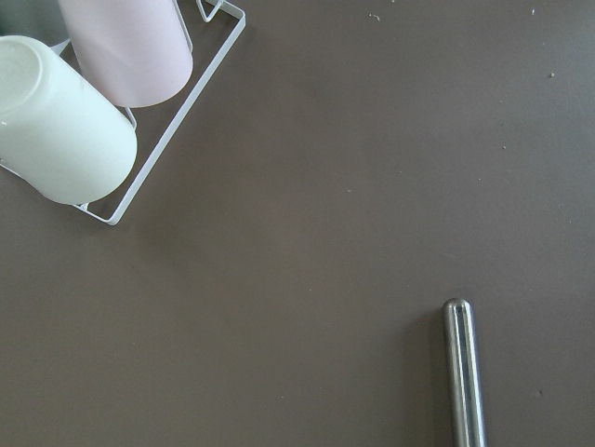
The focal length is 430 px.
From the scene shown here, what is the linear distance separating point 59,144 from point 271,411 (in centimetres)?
24.9

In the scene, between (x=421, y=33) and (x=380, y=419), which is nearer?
(x=380, y=419)

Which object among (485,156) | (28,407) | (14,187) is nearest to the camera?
(28,407)

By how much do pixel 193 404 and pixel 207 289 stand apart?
92 millimetres

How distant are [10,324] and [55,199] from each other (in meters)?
0.135

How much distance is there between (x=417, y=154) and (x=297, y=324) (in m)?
0.191

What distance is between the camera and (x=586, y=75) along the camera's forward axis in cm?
43.2

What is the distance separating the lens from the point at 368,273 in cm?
37.7

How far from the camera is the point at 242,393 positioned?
1.148ft

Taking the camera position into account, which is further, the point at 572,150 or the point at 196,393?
the point at 572,150

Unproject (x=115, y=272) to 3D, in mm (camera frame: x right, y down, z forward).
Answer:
(-152, 39, 361)

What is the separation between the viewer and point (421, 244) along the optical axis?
0.386m

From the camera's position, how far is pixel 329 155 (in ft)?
1.297

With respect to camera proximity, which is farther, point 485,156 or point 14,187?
point 485,156

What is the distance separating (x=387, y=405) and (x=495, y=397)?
9.3cm

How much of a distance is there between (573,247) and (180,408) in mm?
372

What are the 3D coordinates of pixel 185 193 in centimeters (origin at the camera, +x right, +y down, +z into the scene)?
(-9.8, -2.9, 37.8)

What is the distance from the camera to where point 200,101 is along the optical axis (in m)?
0.396

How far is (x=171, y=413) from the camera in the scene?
34.3 centimetres

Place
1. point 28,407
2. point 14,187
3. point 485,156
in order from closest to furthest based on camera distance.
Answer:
point 28,407
point 14,187
point 485,156

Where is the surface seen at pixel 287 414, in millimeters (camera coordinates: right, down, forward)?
(-8, 152, 349)

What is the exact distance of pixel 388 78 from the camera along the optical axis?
415mm

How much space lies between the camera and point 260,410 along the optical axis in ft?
1.143
